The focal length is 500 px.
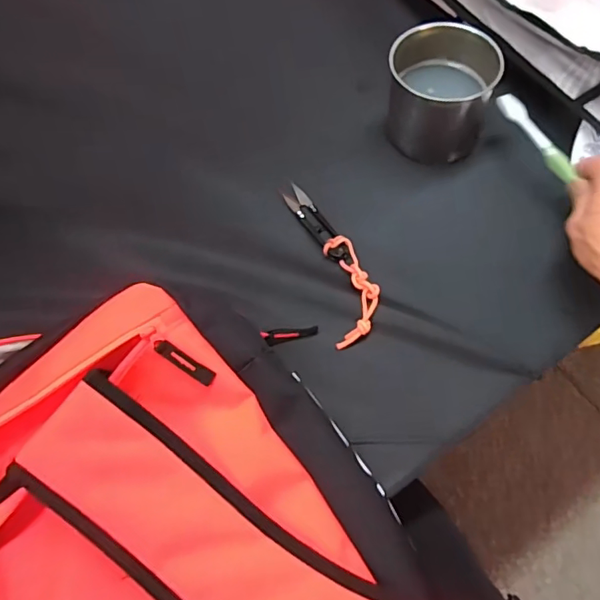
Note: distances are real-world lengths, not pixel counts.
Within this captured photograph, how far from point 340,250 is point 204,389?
17.4 centimetres

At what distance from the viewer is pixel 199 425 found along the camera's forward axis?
0.377m

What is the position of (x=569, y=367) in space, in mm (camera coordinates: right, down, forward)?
(626, 155, 1130)

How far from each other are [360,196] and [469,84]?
0.157 m

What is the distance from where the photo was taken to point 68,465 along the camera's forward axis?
352 mm

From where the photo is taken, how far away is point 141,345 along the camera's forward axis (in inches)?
14.82

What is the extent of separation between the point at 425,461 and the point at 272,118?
383 millimetres

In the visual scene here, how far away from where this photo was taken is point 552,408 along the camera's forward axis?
110.6 centimetres

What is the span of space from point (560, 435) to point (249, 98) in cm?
98.1

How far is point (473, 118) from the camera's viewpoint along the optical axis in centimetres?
46.6

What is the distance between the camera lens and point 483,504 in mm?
1024

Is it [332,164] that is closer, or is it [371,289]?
[371,289]

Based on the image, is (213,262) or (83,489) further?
(213,262)

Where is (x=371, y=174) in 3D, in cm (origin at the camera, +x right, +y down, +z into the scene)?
(8.0, -14.0, 54.1)

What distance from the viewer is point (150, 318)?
0.380 metres

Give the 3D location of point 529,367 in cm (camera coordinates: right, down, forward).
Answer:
(19.5, 5.6, 41.6)

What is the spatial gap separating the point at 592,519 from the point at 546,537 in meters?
0.107

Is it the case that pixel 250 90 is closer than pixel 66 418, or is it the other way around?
pixel 66 418

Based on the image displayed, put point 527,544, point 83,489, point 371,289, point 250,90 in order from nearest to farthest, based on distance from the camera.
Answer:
point 83,489, point 371,289, point 250,90, point 527,544

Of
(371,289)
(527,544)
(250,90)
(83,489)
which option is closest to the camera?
(83,489)

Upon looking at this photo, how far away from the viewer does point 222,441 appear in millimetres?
376

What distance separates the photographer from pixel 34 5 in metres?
0.668

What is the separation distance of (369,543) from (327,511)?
36 mm
